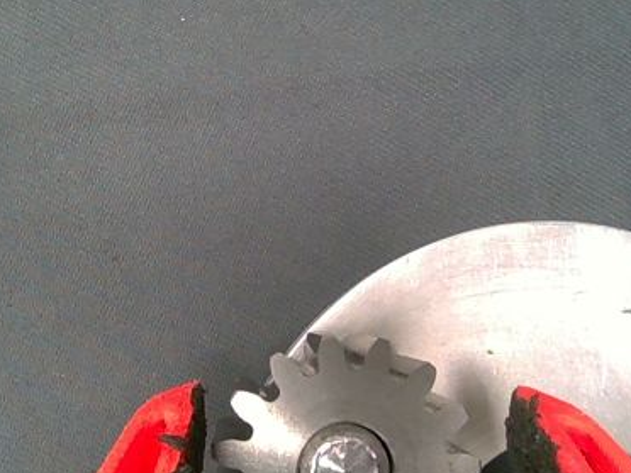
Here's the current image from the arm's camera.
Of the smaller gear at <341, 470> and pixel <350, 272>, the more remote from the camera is pixel <350, 272>.
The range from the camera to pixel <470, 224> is 146 millimetres.
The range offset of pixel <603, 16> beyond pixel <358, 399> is 59 millimetres.
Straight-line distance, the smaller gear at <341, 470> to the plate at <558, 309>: 67 millimetres.
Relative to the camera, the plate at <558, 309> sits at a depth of 139 millimetres.
